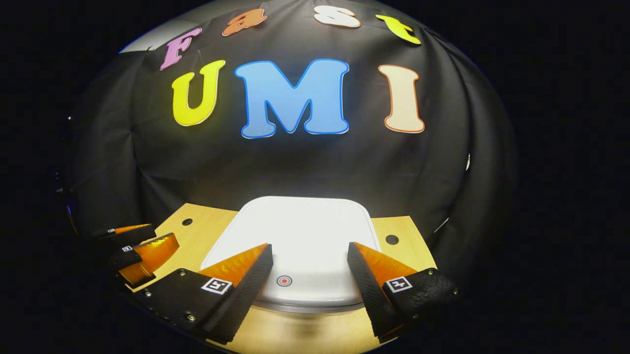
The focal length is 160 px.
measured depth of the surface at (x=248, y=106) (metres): 0.394
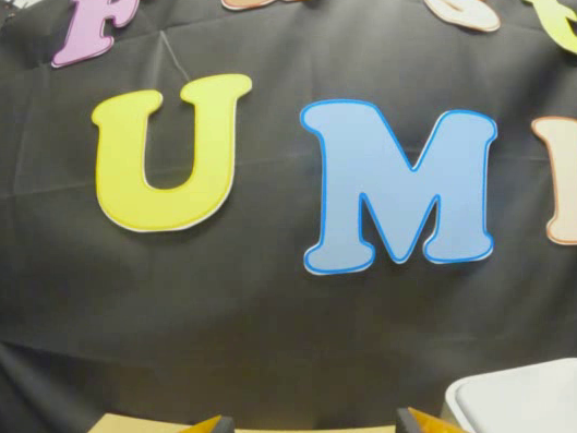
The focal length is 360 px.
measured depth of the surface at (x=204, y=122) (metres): 0.551
